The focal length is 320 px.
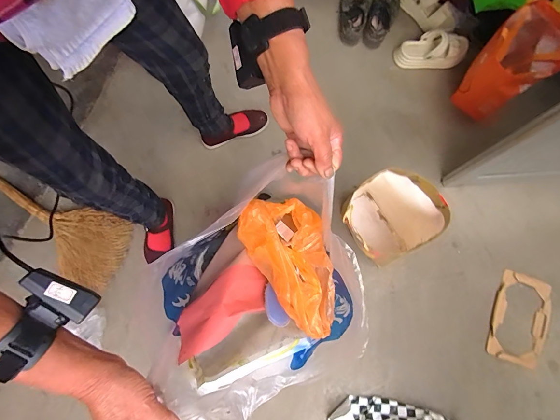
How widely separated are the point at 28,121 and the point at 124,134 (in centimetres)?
65.3

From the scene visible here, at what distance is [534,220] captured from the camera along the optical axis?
1007 mm

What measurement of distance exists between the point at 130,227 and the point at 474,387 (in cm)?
111.1

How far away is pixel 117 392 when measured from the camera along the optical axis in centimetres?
32.5

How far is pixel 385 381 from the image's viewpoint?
90.9 cm

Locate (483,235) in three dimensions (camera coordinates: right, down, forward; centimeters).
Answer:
(64.5, 8.0, 99.6)

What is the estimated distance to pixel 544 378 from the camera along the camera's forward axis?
90.7cm

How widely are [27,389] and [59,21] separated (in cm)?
106.8

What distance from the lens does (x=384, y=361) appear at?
0.925 m

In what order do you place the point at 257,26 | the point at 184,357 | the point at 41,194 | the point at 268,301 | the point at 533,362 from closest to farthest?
1. the point at 257,26
2. the point at 184,357
3. the point at 268,301
4. the point at 533,362
5. the point at 41,194

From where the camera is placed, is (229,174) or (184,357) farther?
(229,174)

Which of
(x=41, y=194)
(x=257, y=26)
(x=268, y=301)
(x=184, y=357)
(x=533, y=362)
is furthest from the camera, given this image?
(x=41, y=194)

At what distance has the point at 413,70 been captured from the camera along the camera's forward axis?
1116 mm

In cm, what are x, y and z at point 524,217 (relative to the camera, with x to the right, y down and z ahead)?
(78.8, 2.3, 101.1)

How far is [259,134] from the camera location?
1.090 meters

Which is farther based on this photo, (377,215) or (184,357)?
(377,215)

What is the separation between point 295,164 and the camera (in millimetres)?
366

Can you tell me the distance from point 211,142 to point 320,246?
61.1 cm

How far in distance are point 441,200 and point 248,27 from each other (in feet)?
1.955

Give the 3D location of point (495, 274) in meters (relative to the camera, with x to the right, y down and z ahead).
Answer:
(0.668, 0.202, 0.976)

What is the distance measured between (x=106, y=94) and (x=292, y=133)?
1.016 meters

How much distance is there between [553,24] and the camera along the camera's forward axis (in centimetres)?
86.6

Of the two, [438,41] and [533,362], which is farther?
[438,41]
